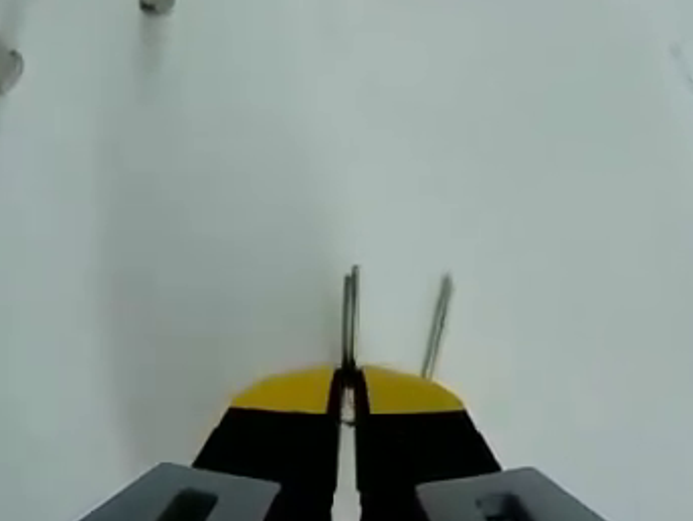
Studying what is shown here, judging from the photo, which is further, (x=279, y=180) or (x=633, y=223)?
(x=633, y=223)

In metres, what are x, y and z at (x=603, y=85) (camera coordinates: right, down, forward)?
(0.155, -0.097, 0.207)

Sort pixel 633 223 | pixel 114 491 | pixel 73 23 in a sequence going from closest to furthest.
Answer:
pixel 114 491 → pixel 73 23 → pixel 633 223

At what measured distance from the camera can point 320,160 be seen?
0.169 metres

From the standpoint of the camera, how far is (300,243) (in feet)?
0.533

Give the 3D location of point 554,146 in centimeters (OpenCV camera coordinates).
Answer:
(10.5, -5.3, 19.1)

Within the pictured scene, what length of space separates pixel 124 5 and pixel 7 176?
10.2 cm

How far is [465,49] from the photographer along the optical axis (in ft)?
0.628

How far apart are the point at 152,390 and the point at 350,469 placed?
8.0cm

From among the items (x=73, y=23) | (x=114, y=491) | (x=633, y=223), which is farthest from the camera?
(x=633, y=223)

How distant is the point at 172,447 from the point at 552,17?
0.297 meters

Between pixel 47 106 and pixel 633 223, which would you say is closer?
pixel 47 106

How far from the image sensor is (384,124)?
0.176 meters

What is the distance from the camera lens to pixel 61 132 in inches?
5.91

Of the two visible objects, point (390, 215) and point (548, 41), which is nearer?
point (390, 215)

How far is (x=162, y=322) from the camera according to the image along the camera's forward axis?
149 mm

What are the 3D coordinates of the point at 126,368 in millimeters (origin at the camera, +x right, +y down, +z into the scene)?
(-81, 44, 143)

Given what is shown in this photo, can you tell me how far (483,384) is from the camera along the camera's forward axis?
0.166 m

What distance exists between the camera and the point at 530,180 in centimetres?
18.5

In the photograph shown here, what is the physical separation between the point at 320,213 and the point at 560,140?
129 mm

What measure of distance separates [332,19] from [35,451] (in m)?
0.238

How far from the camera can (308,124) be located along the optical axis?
0.559 ft

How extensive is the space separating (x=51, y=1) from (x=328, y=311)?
0.214 metres
